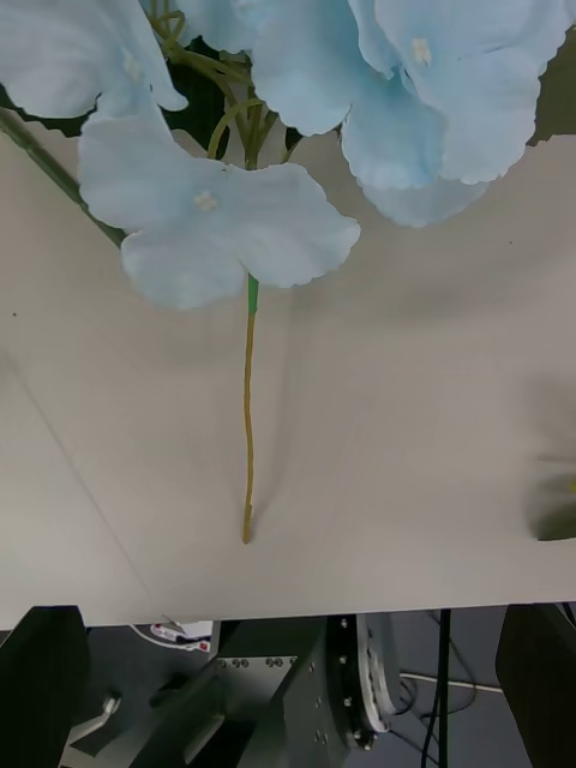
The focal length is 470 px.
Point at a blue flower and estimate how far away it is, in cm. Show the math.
Position in the image: (189, 231)
Opposite edges: (81, 186), (333, 268)
Apparent span = sqrt((333 - 81)^2 + (268 - 186)^2) = 265 px
Real span ≈ 6.3 cm
Depth = focal length * real span / apparent span = 470 * 6.3 / 265 = 11.2 cm
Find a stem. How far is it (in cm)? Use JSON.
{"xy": [251, 329], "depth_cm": 21.9}
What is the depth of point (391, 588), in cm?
28.2
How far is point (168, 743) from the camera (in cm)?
36.1
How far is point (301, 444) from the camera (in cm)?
25.1
